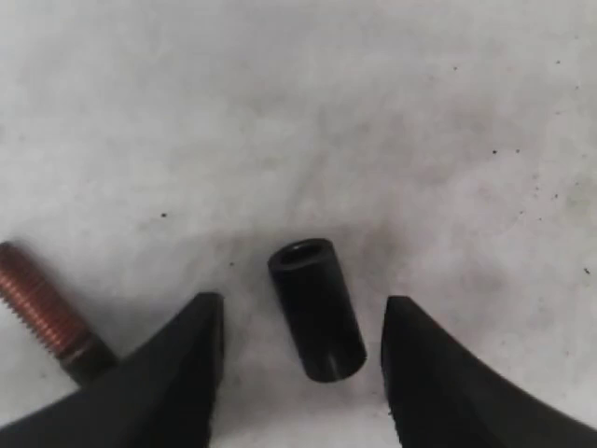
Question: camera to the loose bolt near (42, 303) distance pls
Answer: Estimated at 10.4 cm.

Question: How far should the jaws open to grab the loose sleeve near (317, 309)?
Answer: Best guess: 1.7 cm.

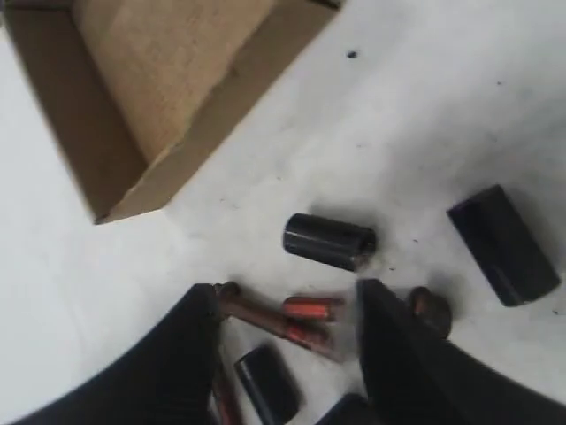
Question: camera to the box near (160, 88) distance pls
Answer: Estimated at 23.4 cm.

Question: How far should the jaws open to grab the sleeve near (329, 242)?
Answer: Best guess: 1.7 cm.

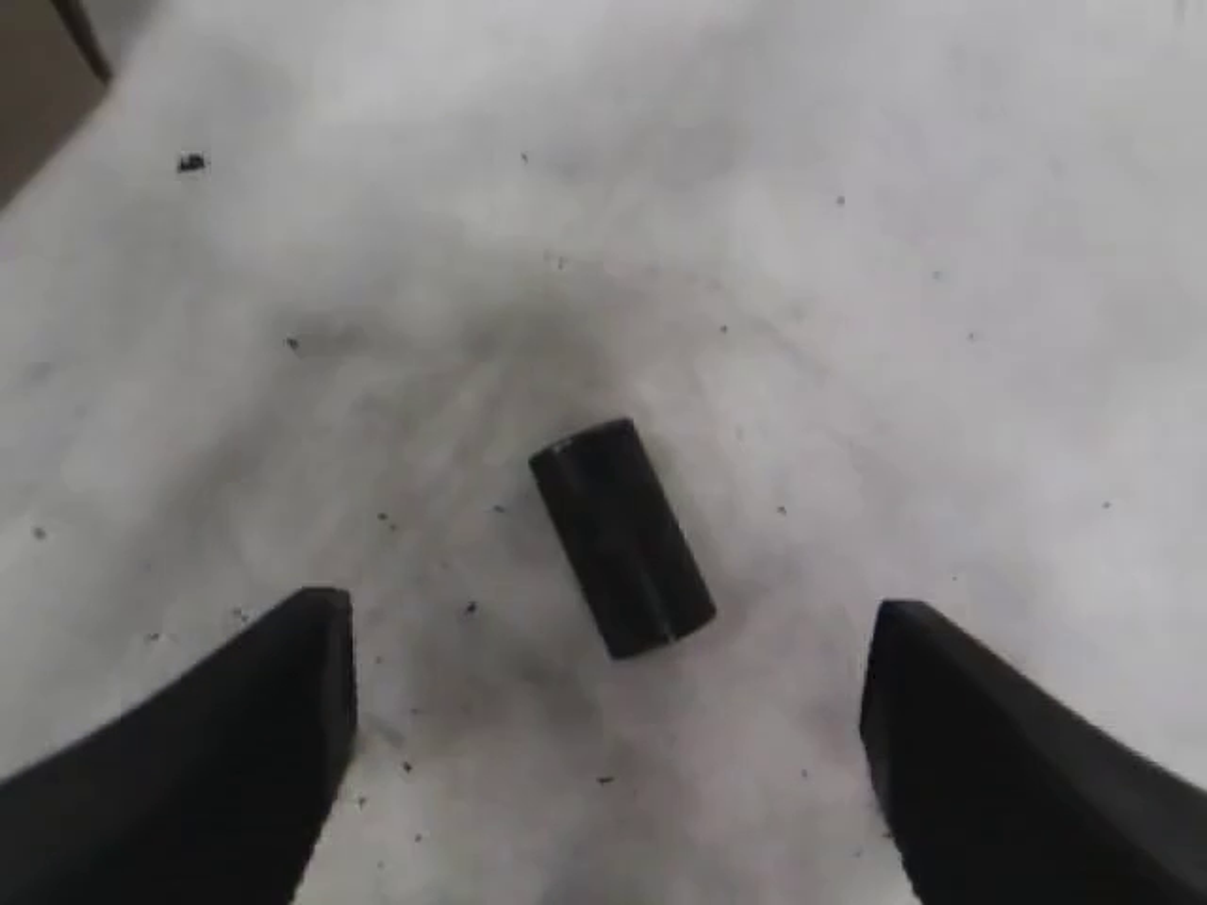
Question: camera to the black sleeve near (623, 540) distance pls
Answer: Estimated at 13.9 cm.

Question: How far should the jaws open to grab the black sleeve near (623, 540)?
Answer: Best guess: 1.8 cm.

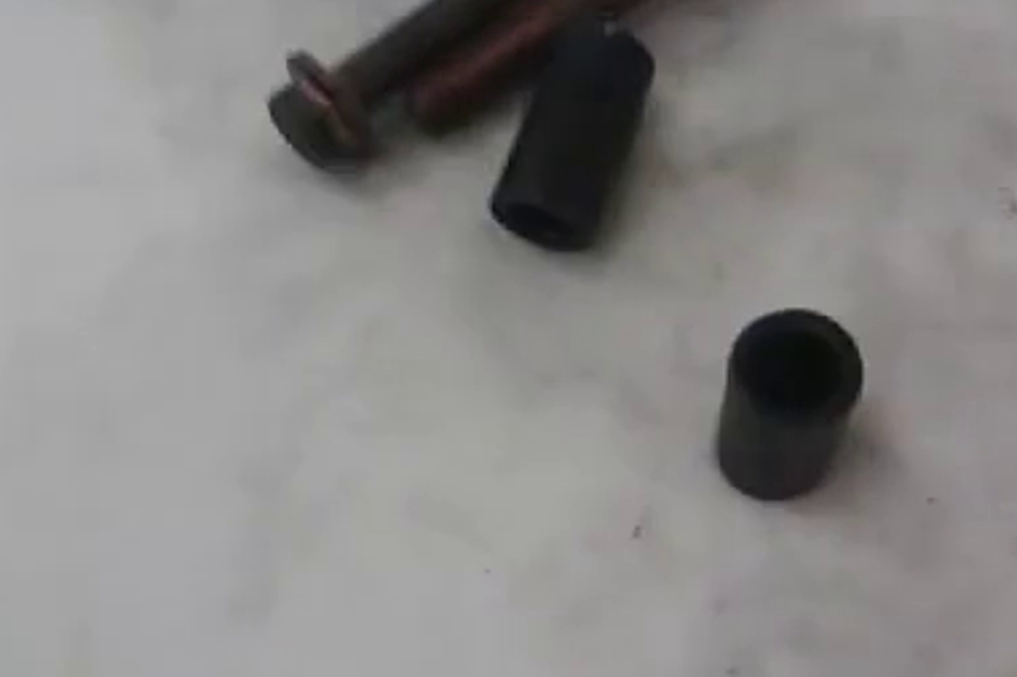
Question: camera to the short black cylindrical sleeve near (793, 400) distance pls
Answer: Estimated at 18.7 cm.

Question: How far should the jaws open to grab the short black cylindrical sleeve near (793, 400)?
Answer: Best guess: 1.7 cm.

